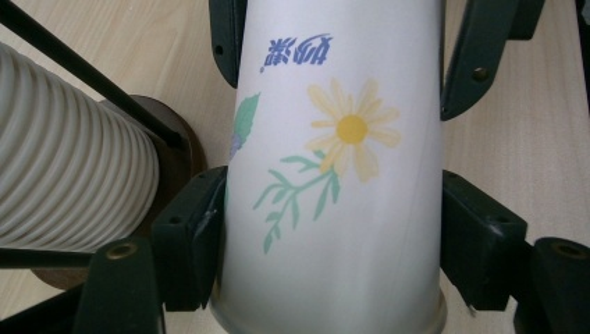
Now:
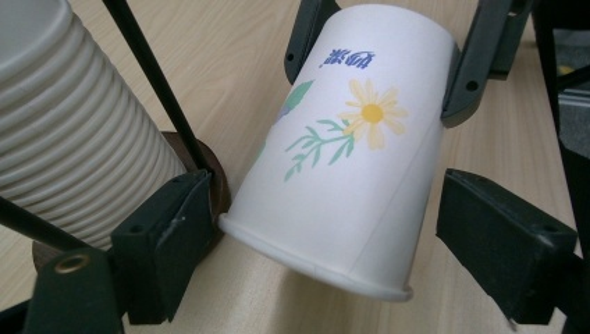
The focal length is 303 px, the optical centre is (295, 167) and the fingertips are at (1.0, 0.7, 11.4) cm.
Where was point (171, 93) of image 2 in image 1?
[104, 76]
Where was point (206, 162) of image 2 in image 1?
[168, 128]
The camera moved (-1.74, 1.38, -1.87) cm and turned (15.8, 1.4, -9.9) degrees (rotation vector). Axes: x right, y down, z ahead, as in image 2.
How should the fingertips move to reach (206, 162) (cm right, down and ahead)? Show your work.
In image 1: (168, 128)
Lens distortion: small
Without the rotation = (168, 128) rotated by (-15.8, -1.4, 9.9) degrees = (162, 190)
Disparity in x = 162 - 206 = -44 px
Pixels from centre = 162 - 295 = -133 px
Depth = (focal length * move right - pixels from centre * move ahead) / disparity = (303 * (-1.74) - (-133) * (-1.87)) / (-44) = (-527.22 - 248.71) / (-44) = -775.93 / (-44) = 17.6 cm
Right of the camera = (x - centre x) * depth / focal length = (206 - 295) * 17.6 / 303 = -5.2 cm
Down from the camera = (y - centre y) * depth / focal length = (162 - 167) * 17.6 / 303 = -0.3 cm
From the fingertips = (right, down, depth) - fingertips = (-5.2, -0.3, 17.6) - (1.0, 0.7, 11.4) = (-6.2, -1.0, 6.2) cm
Between the fingers? no
